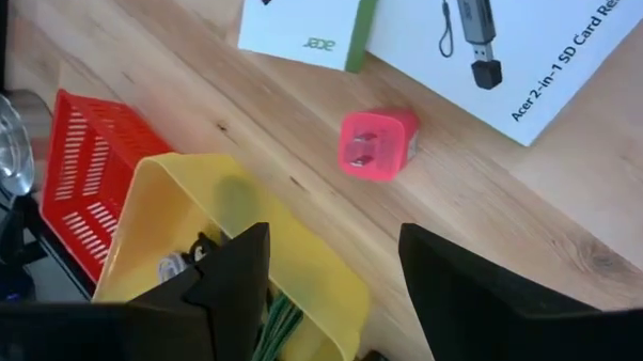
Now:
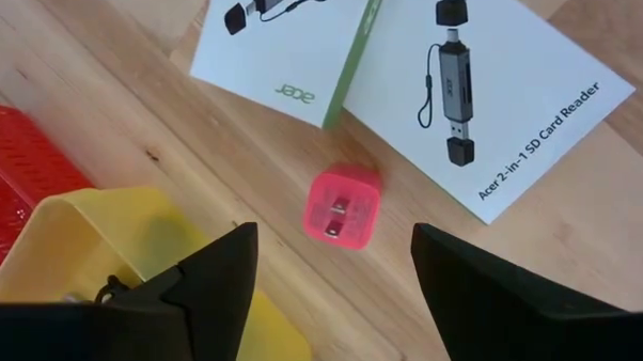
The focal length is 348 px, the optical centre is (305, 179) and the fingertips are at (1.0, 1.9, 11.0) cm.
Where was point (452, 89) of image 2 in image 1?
[470, 11]
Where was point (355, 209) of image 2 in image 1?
[382, 142]
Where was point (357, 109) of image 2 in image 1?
[381, 51]
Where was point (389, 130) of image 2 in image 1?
[413, 66]
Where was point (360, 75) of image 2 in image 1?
[380, 18]
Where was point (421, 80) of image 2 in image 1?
[438, 9]
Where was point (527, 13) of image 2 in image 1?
out of view
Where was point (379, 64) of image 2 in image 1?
[396, 3]
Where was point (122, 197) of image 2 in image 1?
[199, 159]
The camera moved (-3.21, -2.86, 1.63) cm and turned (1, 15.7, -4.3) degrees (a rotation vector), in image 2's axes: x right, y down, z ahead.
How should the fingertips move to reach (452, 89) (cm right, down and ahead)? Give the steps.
In image 1: (470, 11)
Lens distortion: small
With the camera's turn undone = (470, 11) rotated by (-1, -15.7, 4.3) degrees = (374, 41)
Disparity in x = 374 - 452 = -78 px
Pixels from centre = 374 - 305 = 69 px
Depth = (focal length * move right - pixels from centre * move ahead) / disparity = (348 * (-3.21) - 69 * 1.63) / (-78) = (-1117.08 - 112.47) / (-78) = -1229.55 / (-78) = 15.8 cm
Right of the camera = (x - centre x) * depth / focal length = (452 - 305) * 15.8 / 348 = 6.7 cm
Down from the camera = (y - centre y) * depth / focal length = (89 - 179) * 15.8 / 348 = -4.1 cm
Offset = (right, down, depth) - fingertips = (6.7, -4.1, 15.8) - (1.0, 1.9, 11.0) = (5.7, -6.0, 4.8) cm
Would the fingertips close on that exact spot? no
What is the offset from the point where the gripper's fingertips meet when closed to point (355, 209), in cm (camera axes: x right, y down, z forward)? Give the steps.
In image 1: (382, 142)
Lens distortion: small
With the camera's turn undone = (382, 142) rotated by (-1, -15.7, 4.3) degrees = (288, 151)
Disparity in x = 288 - 355 = -67 px
Pixels from centre = 288 - 305 = -17 px
Depth = (focal length * move right - pixels from centre * move ahead) / disparity = (348 * (-3.21) - (-17) * 1.63) / (-67) = (-1117.08 - (-27.71)) / (-67) = -1089.37 / (-67) = 16.3 cm
Right of the camera = (x - centre x) * depth / focal length = (355 - 305) * 16.3 / 348 = 2.3 cm
Down from the camera = (y - centre y) * depth / focal length = (209 - 179) * 16.3 / 348 = 1.4 cm
Offset = (right, down, depth) - fingertips = (2.3, 1.4, 16.3) - (1.0, 1.9, 11.0) = (1.3, -0.5, 5.3) cm
Would the fingertips close on that exact spot? no
